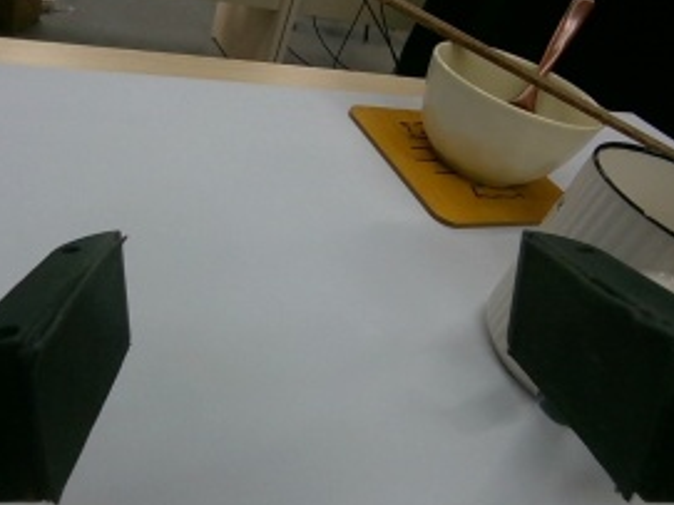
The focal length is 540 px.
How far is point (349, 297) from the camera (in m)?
0.256
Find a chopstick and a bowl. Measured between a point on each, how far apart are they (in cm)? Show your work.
Chopstick: at (491, 55), depth ~ 37.7 cm
Bowl: at (501, 143), depth ~ 33.6 cm
Offset across the image ~ 6.8 cm
Depth offset = 37.7 - 33.6 = 4.1 cm
Total distance = sqrt(offset across the image**2 + depth offset**2) = sqrt(6.8**2 + 4.1**2) = 7.9 cm
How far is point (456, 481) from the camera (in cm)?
19.6
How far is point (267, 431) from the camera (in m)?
0.191
